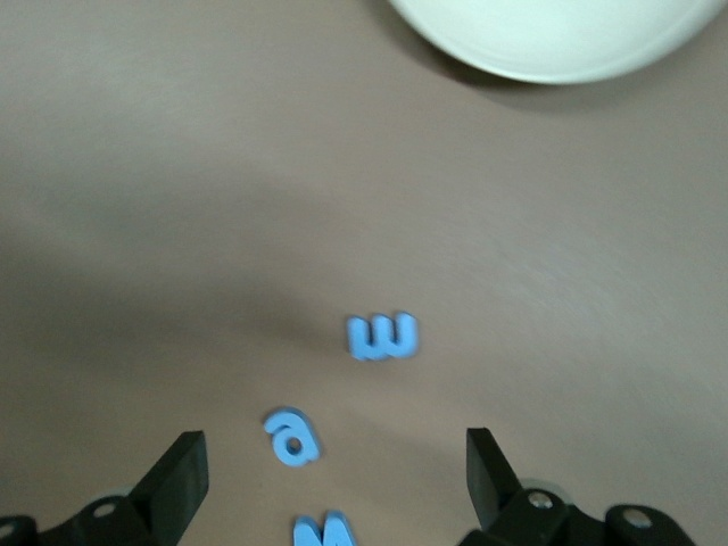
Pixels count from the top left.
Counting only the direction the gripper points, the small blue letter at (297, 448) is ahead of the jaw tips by 9.4 cm.
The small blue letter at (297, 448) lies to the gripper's left.
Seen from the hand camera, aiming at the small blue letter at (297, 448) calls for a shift down.
